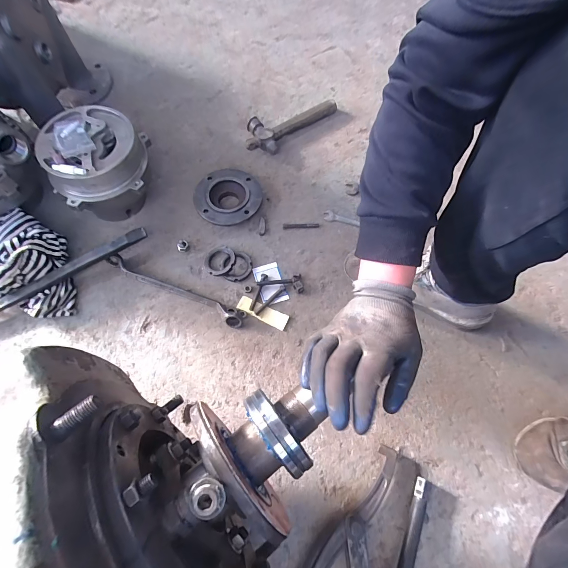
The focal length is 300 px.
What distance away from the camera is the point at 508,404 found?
0.57m

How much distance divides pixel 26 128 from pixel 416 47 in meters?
0.99

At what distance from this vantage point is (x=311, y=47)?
96.8 cm

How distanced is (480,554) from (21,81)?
3.979 feet

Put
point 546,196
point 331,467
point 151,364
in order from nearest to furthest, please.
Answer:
point 546,196
point 331,467
point 151,364

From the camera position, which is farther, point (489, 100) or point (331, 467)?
point (331, 467)

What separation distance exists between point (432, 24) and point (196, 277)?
539 millimetres

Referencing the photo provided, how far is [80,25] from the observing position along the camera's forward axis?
0.97 m

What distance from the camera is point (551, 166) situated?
0.825ft

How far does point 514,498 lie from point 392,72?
0.68 meters

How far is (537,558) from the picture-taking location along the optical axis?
276 millimetres

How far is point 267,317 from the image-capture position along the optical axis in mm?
626

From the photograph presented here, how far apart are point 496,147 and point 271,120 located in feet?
2.21

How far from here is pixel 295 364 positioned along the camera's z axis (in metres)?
0.59

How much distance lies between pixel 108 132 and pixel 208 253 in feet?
1.00

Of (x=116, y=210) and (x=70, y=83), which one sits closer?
(x=116, y=210)

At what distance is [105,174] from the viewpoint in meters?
0.58

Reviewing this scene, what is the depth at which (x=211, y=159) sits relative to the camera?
0.79m

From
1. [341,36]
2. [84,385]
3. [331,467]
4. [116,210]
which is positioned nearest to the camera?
[84,385]

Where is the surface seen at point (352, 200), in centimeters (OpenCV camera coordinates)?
(16.5, -20.0, 74.9)

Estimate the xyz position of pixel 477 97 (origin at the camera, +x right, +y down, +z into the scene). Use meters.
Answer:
(0.172, -0.165, 0.281)

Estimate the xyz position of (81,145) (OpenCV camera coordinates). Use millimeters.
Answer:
(-381, -258, 577)

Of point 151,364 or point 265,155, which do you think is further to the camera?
point 265,155
